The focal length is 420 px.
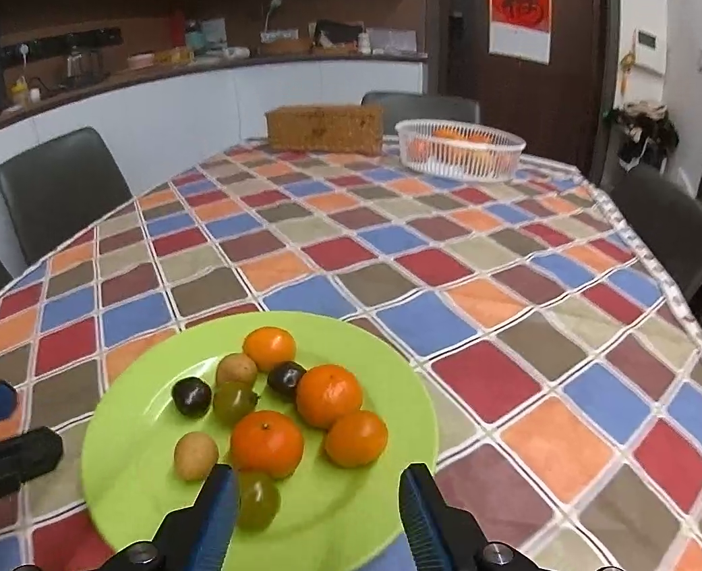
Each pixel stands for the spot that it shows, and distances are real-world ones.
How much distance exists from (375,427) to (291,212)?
16.12 inches

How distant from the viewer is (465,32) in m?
1.88

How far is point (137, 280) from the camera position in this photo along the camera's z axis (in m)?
0.42

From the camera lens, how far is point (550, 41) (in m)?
1.77

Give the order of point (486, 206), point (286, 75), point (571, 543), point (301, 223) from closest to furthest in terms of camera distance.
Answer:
point (571, 543) → point (301, 223) → point (486, 206) → point (286, 75)

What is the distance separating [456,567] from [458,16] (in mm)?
2400

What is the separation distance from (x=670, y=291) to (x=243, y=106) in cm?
194.0

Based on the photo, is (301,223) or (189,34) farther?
(189,34)

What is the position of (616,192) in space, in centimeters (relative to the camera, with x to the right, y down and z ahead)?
(52.4, -20.7, 69.3)

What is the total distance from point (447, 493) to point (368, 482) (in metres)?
0.05

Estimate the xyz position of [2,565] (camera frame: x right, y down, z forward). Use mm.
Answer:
(-208, 155, 137)

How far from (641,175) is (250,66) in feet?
5.71

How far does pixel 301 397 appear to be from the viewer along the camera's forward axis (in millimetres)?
236

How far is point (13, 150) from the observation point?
0.78 meters

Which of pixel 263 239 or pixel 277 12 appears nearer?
pixel 263 239

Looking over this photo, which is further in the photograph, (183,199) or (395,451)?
(183,199)

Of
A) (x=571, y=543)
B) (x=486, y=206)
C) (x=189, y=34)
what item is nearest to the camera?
(x=571, y=543)

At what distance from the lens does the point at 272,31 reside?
188.9 centimetres

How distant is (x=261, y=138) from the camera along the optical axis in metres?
1.09

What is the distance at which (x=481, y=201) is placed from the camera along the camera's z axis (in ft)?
2.08

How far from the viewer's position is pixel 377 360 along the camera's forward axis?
28.0 cm

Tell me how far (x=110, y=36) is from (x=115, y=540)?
80.66 inches

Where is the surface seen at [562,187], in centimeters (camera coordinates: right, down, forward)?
(43.7, -21.9, 77.1)
